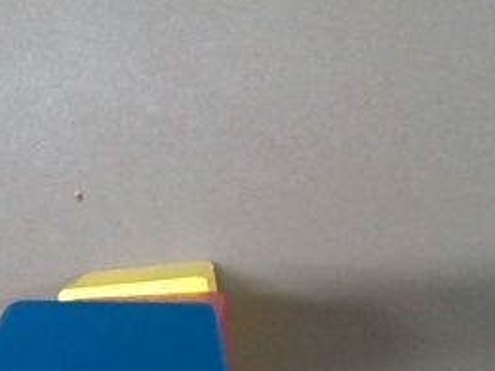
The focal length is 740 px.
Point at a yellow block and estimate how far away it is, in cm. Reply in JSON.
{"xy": [185, 276], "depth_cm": 26.3}
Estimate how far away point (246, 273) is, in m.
0.279
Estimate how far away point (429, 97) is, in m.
0.267
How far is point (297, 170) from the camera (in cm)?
27.4
